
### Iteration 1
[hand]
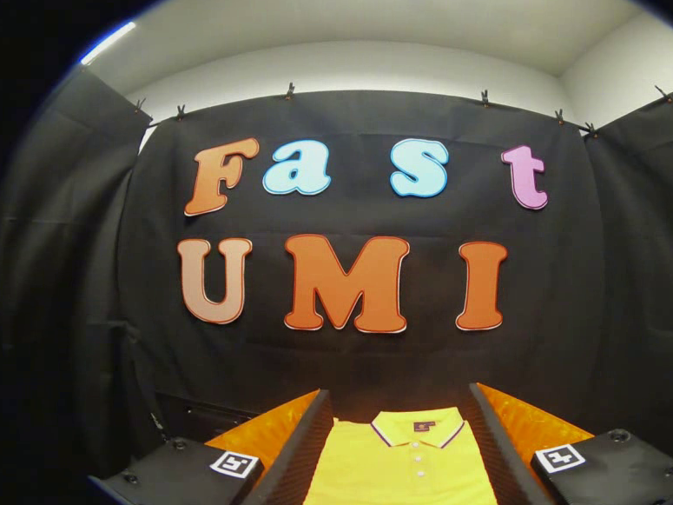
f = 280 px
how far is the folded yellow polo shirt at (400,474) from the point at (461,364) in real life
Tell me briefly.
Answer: I'd say 524 mm.
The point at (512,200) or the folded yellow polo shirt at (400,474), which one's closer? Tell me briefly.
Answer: The folded yellow polo shirt at (400,474) is closer to the camera.

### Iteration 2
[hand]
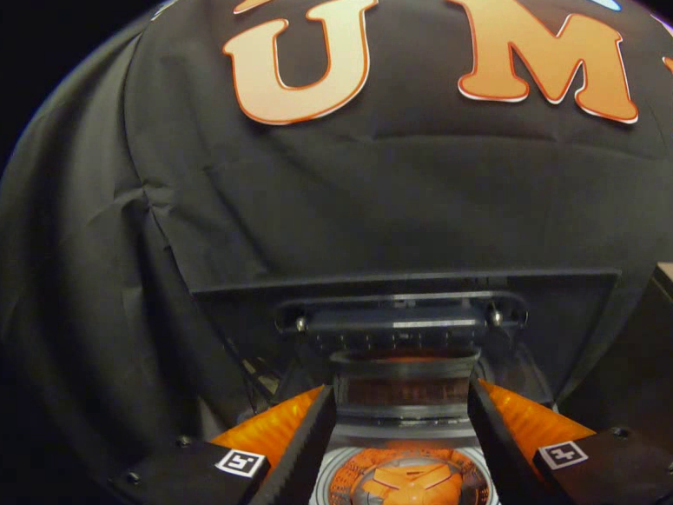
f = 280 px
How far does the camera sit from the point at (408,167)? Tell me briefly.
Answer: The depth is 449 mm.

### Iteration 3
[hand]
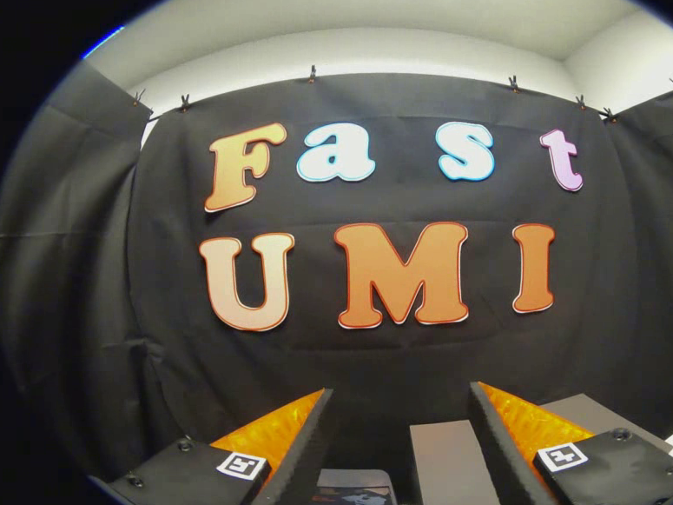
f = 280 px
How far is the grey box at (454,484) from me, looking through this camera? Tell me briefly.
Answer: I'd estimate 232 mm.
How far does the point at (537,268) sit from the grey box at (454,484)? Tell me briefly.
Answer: Just about 654 mm.
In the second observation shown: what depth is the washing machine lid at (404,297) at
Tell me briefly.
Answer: About 170 mm from the camera.
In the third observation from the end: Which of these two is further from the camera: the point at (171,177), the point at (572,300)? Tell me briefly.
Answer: The point at (171,177).
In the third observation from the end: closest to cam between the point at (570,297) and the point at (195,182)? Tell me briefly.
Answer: The point at (570,297) is closer to the camera.
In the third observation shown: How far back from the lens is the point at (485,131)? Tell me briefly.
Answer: About 706 mm from the camera.
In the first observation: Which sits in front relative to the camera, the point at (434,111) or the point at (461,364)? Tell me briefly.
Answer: The nearer one is the point at (461,364).
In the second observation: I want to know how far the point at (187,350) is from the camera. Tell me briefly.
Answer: It's roughly 672 mm from the lens.
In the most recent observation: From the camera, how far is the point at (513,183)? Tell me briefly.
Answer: That's 670 mm.
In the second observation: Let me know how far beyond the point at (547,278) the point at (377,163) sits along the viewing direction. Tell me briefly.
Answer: My estimate is 321 mm.
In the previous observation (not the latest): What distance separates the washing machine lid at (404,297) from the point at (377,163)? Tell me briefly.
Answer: Around 359 mm.
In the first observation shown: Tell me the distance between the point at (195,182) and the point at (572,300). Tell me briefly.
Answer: Approximately 1383 mm.
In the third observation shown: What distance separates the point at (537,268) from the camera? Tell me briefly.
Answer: Around 634 mm.
